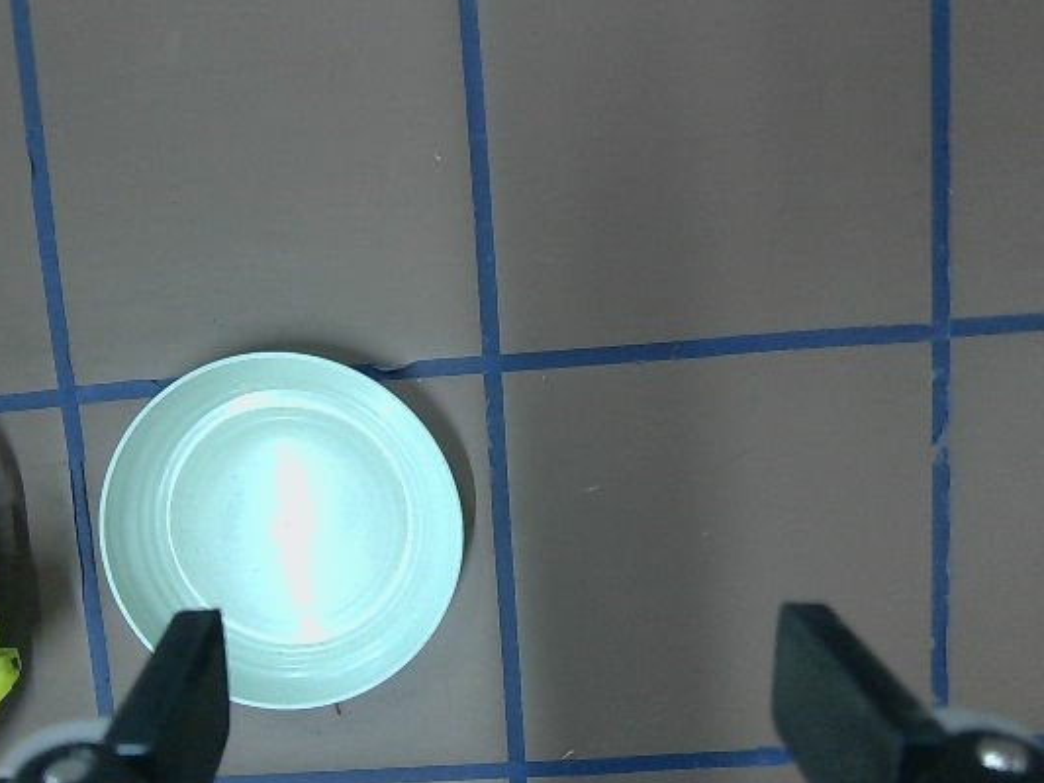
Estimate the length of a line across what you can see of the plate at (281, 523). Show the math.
Real span ≈ 20.0 cm
Edges: (126, 429), (438, 625)
Apparent span = √((438 - 126)² + (625 - 429)²) = 368 px
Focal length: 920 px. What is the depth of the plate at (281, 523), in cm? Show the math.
Distance from the camera = focal length · real span / apparent span = 920 · 20.0 / 368 = 50.0 cm
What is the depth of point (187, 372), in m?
0.509
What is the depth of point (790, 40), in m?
0.472
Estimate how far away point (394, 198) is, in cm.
49.1
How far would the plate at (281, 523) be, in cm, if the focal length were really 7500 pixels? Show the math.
Distance from the camera = focal length · real span / apparent span = 7500 · 20.0 / 368 = 407.6 cm
